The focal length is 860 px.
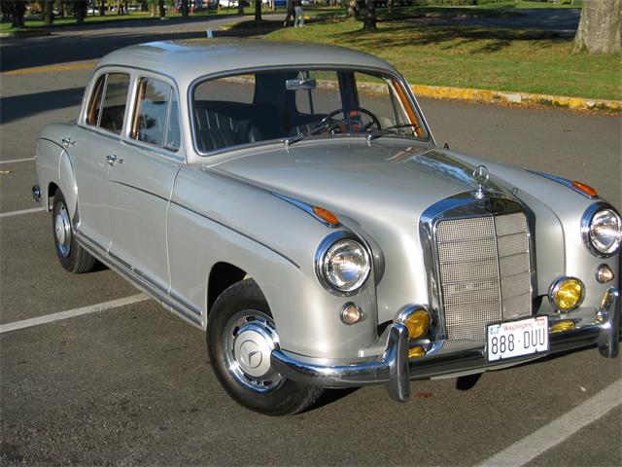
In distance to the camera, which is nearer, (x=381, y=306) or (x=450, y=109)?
(x=381, y=306)

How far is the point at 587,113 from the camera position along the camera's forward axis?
14266mm

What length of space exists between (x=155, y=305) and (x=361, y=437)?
7.75 ft

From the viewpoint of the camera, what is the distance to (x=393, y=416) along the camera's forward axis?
14.3 feet

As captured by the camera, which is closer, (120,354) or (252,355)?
(252,355)

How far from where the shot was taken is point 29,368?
498cm

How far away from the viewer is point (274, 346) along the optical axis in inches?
163

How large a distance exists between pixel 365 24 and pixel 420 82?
1070 cm

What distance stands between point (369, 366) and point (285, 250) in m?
0.65

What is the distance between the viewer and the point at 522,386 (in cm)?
471

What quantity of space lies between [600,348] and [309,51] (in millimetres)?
2643

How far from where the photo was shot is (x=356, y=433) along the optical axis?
4.18m

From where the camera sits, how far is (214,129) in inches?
203

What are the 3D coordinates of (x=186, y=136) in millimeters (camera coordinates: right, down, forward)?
(-728, -564, 5020)

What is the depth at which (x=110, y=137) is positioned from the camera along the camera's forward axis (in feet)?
19.1

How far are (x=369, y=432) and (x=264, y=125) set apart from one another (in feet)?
6.75

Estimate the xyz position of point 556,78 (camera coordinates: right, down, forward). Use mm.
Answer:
(4798, -3031, 16828)

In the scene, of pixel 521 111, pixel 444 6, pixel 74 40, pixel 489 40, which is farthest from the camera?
pixel 444 6

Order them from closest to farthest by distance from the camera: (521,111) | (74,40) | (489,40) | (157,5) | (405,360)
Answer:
1. (405,360)
2. (521,111)
3. (489,40)
4. (74,40)
5. (157,5)

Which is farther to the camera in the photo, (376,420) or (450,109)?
(450,109)

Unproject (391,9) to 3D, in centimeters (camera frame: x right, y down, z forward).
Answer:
(411, -1148, 4409)

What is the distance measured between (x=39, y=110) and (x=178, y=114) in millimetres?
11361

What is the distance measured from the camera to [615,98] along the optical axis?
14.4 m
